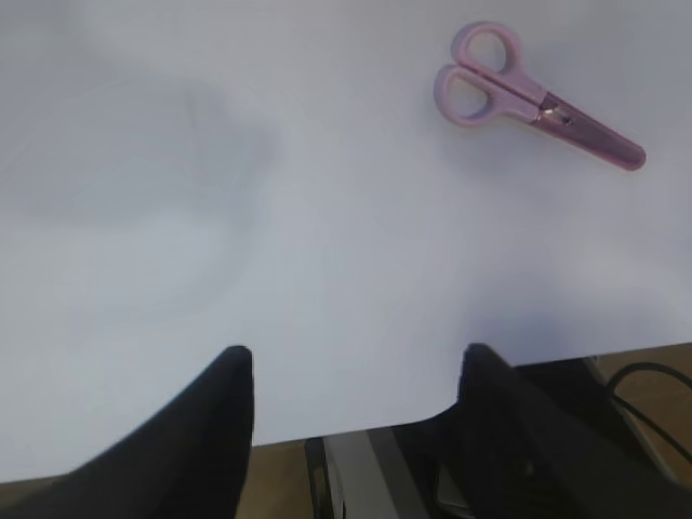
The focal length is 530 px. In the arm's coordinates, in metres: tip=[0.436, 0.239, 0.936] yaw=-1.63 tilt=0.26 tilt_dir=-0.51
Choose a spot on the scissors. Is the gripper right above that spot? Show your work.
Scissors: at (515, 96)
Going straight down, the gripper lands at: (316, 266)
Offset right in the image: about 0.105 m
Offset up in the image: about 0.089 m
Image right, in the arm's axes = (cos(yaw), sin(yaw)) = (cos(-1.63), sin(-1.63)) = (-0.059, -0.998)
Image up, in the arm's axes = (-sin(yaw), cos(yaw)) = (0.998, -0.059)
Move = offset right * image right + offset up * image up = 0.105 * (-0.059, -0.998) + 0.089 * (0.998, -0.059) = (0.083, -0.110) m
Target = tip + move = (0.436, 0.239) + (0.083, -0.110) = (0.519, 0.129) m
Length of the move = sqrt(0.083^2 + (-0.110)^2) = 0.138 m
Lined up (within 0.02 m)? 0.138 >= 0.02, so no
